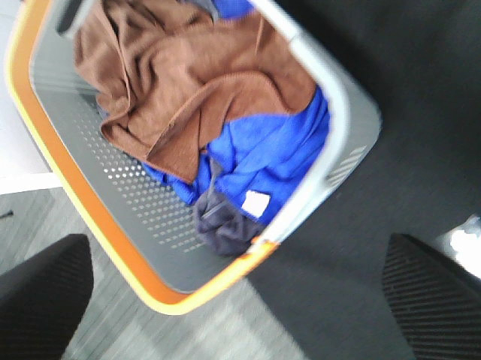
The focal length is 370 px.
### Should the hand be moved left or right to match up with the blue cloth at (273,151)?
To reach the blue cloth at (273,151), the hand has to go right.

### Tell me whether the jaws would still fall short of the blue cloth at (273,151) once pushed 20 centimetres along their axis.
yes

